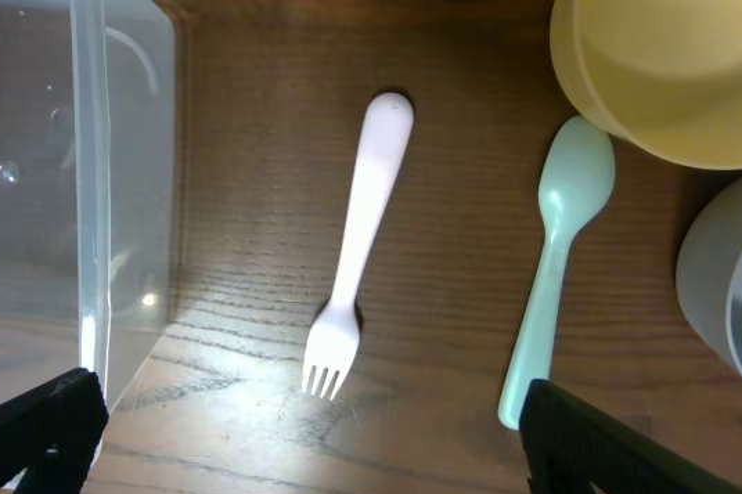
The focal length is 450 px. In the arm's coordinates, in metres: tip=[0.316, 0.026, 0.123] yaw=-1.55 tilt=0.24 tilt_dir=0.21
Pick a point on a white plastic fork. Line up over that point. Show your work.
White plastic fork: pixel (332, 341)
Where the gripper would land: (319, 264)
Gap right in the image ≈ 0.007 m
Gap up in the image ≈ -0.038 m
Image right, in the arm's axes = (cos(yaw), sin(yaw)) = (cos(-1.55), sin(-1.55)) = (0.021, -1.000)
Image up, in the arm's axes = (-sin(yaw), cos(yaw)) = (1.000, 0.021)
Move = gap right × image right + gap up × image up = 0.007 × (0.021, -1.000) + (-0.038) × (1.000, 0.021) = (-0.038, -0.008) m
Target = tip + move = (0.316, 0.026) + (-0.038, -0.008) = (0.278, 0.018) m
Length of the move = √((-0.038)² + (-0.008)²) = 0.039 m
Lined up before the move (within 0.02 m)? 0.039 ≥ 0.02, so no
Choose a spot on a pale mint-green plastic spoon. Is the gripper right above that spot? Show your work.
Pale mint-green plastic spoon: pixel (576, 186)
Where the gripper would land: (319, 264)
Gap right in the image ≈ 0.116 m
Gap up in the image ≈ 0.041 m
Image right, in the arm's axes = (cos(yaw), sin(yaw)) = (cos(-1.55), sin(-1.55)) = (0.021, -1.000)
Image up, in the arm's axes = (-sin(yaw), cos(yaw)) = (1.000, 0.021)
Move = gap right × image right + gap up × image up = 0.116 × (0.021, -1.000) + 0.041 × (1.000, 0.021) = (0.043, -0.115) m
Target = tip + move = (0.316, 0.026) + (0.043, -0.115) = (0.359, -0.089) m
Length of the move = √(0.043² + (-0.115)²) = 0.123 m
Lined up (within 0.02 m)? 0.123 ≥ 0.02, so no
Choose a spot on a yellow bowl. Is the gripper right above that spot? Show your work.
Yellow bowl: pixel (652, 56)
Where the gripper would land: (319, 264)
Gap right in the image ≈ 0.145 m
Gap up in the image ≈ 0.098 m
Image right, in the arm's axes = (cos(yaw), sin(yaw)) = (cos(-1.55), sin(-1.55)) = (0.021, -1.000)
Image up, in the arm's axes = (-sin(yaw), cos(yaw)) = (1.000, 0.021)
Move = gap right × image right + gap up × image up = 0.145 × (0.021, -1.000) + 0.098 × (1.000, 0.021) = (0.101, -0.143) m
Target = tip + move = (0.316, 0.026) + (0.101, -0.143) = (0.417, -0.117) m
Length of the move = √(0.101² + (-0.143)²) = 0.175 m
Lined up (within 0.02 m)? 0.175 ≥ 0.02, so no
